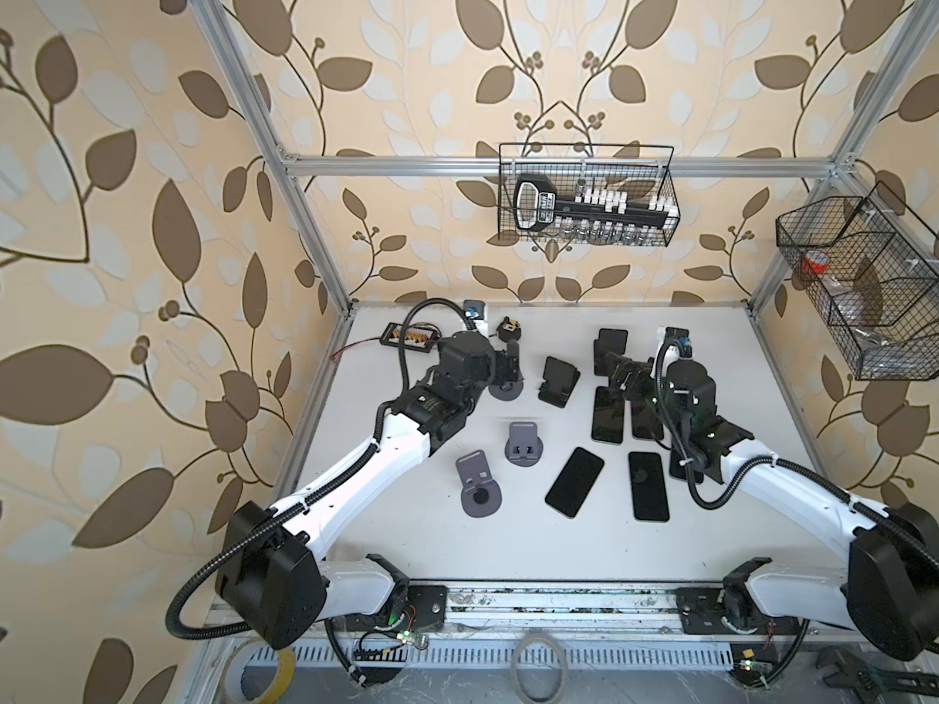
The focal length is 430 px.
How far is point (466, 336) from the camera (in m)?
0.606
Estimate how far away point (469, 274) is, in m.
1.186
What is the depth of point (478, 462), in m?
0.820
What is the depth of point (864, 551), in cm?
41.5
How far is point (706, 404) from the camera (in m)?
0.613
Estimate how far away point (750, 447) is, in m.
0.593
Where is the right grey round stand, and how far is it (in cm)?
(523, 447), 90.0 cm
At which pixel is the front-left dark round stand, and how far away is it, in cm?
(481, 495), 87.7 cm
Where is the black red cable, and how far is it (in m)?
(361, 341), 1.149 m
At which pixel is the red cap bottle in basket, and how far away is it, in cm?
(817, 260), 89.3 cm
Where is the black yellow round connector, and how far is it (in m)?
(506, 325), 1.147 m
